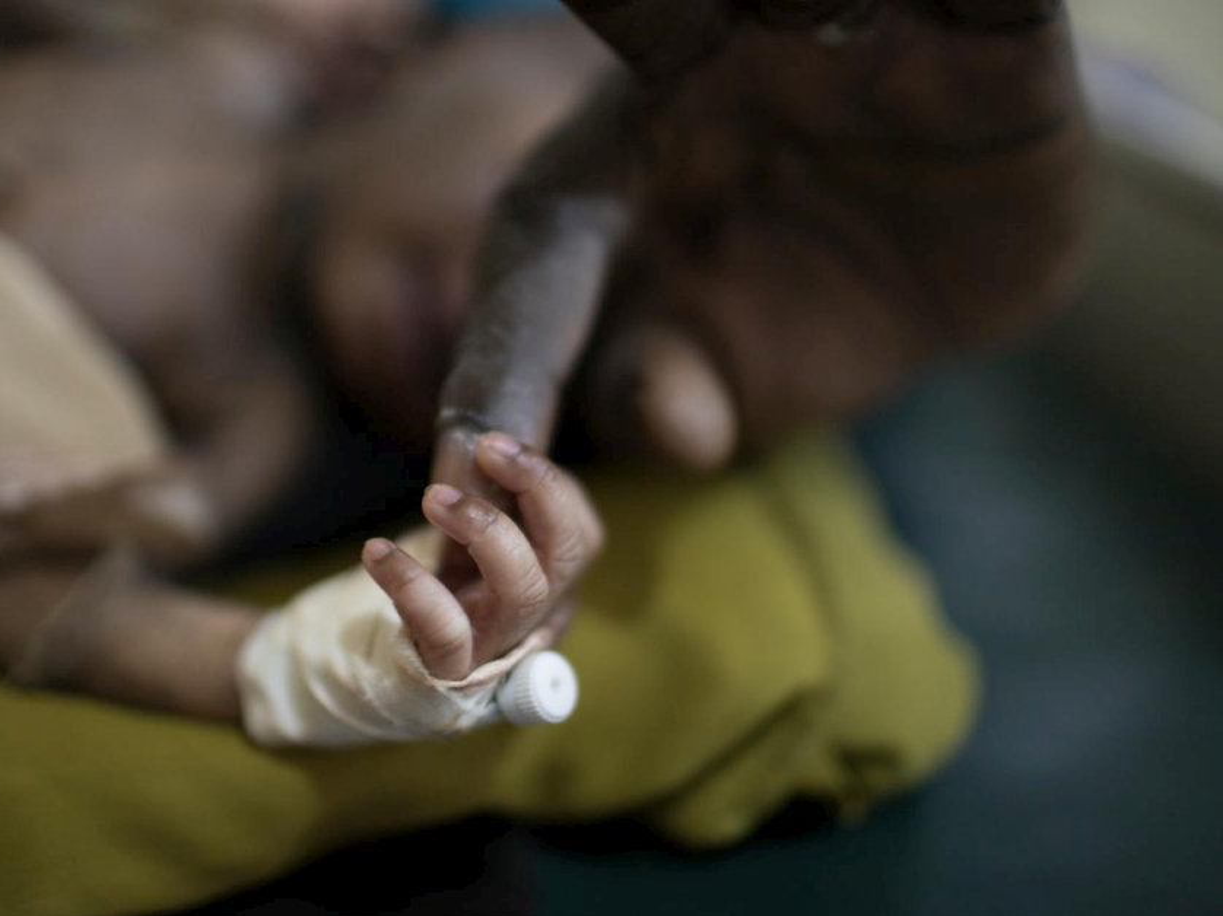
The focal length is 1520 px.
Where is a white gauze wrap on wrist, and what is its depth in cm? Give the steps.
Position in the image: (358, 670)
Edges: (235, 670), (550, 643)
Size in the image = √((550 − 235)² + (670 − 643)²) = 316 px
Physical size ≈ 5.5 cm
Depth = focal length × physical size / size in the image = 1520 × 5.5 / 316 = 26.5 cm
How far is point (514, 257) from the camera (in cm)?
28.8
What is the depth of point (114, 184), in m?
0.378
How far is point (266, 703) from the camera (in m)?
0.279
